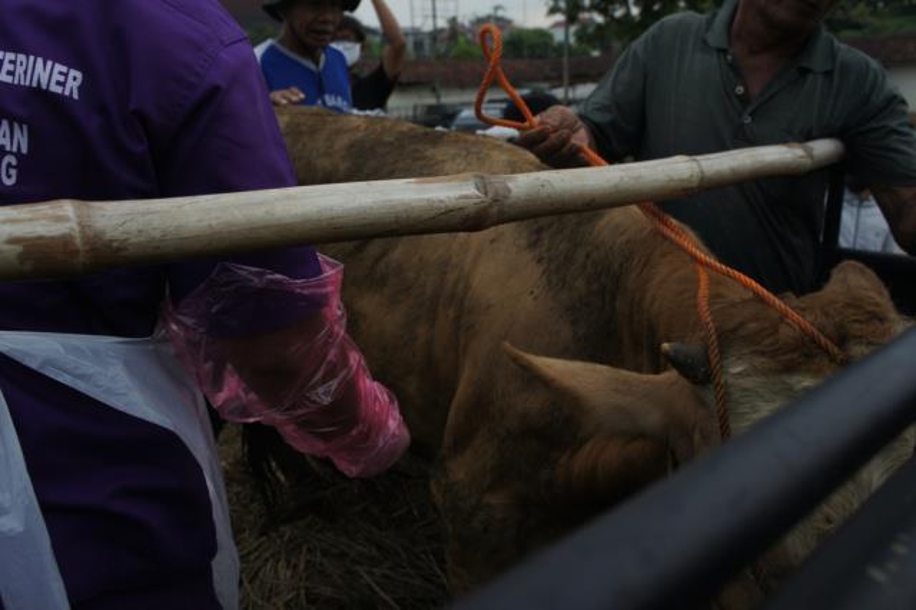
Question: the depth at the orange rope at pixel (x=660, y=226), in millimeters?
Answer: Depth: 1834 millimeters.

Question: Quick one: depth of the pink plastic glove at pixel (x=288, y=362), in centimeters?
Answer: It's about 156.4 centimeters away.

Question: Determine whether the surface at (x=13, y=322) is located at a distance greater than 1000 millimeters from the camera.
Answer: Yes

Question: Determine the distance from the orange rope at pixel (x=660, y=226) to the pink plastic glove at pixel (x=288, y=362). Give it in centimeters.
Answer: Just about 69.8 centimeters.

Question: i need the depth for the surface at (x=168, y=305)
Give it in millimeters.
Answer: About 1524 millimeters.

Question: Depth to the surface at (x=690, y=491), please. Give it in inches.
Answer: Somewhere near 36.0 inches.

